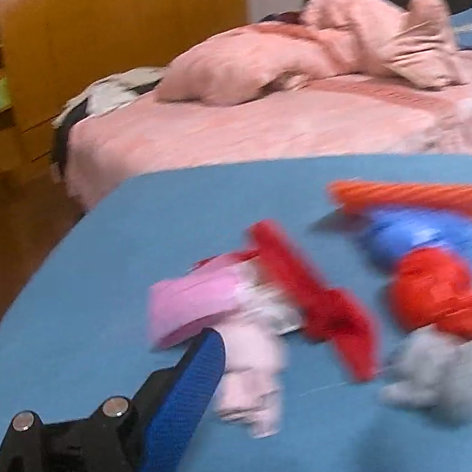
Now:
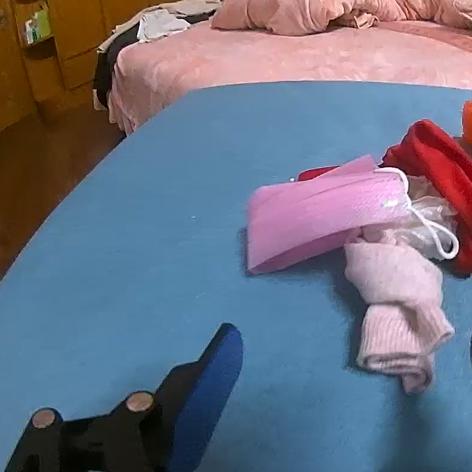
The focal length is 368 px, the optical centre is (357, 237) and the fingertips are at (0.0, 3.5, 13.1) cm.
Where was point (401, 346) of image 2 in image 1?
[238, 403]
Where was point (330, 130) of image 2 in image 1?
[233, 212]
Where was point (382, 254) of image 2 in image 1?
[231, 333]
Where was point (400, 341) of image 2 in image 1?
[238, 399]
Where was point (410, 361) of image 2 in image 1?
[244, 414]
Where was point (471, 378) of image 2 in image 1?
[305, 426]
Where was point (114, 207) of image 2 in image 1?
[57, 299]
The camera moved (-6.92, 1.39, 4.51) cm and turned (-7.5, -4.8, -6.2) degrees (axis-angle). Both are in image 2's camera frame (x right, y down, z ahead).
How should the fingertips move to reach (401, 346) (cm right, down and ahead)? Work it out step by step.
In image 1: (238, 403)
Lens distortion: too large to triangulate
Estimated depth: about 13.6 cm
Right of the camera: about 1.7 cm
Down from the camera: about 4.2 cm
From the fingertips = (right, down, depth) - fingertips = (1.7, 4.2, 13.6) - (0.0, 3.5, 13.1) = (1.7, 0.7, 0.5) cm
Would closing now pinch that exact spot? yes
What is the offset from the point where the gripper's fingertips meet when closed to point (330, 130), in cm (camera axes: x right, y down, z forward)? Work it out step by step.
In image 1: (233, 212)
Lens distortion: too large to triangulate
Estimated depth: about 31.4 cm
Right of the camera: about -2.4 cm
Down from the camera: about -9.4 cm
From the fingertips = (right, down, depth) - fingertips = (-2.4, -9.4, 31.4) - (0.0, 3.5, 13.1) = (-2.4, -12.9, 18.3) cm
Would closing now pinch that exact spot? no
